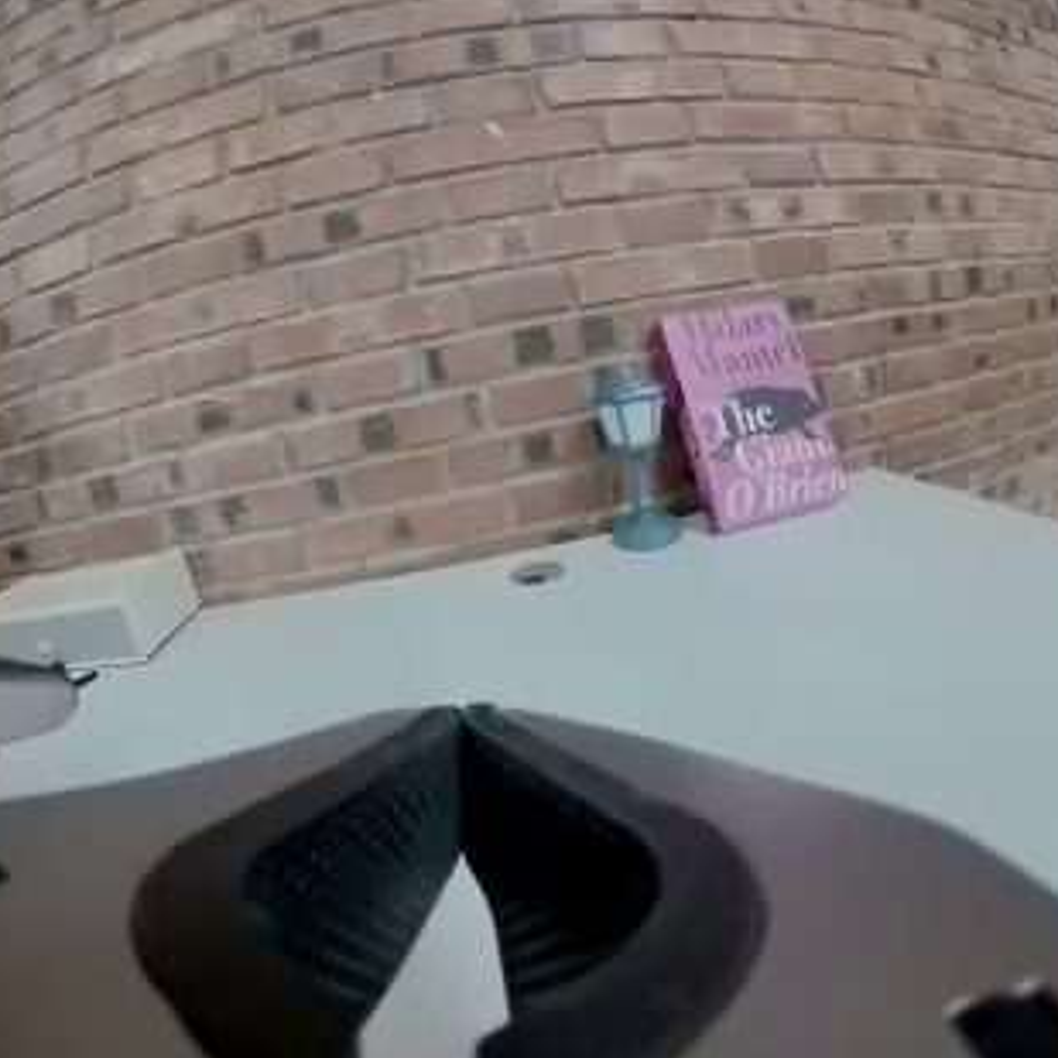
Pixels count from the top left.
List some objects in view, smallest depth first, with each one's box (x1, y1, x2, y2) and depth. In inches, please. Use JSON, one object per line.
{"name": "blue lantern", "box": [592, 366, 681, 551], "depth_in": 19.2}
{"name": "pink book", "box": [661, 301, 846, 531], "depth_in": 19.9}

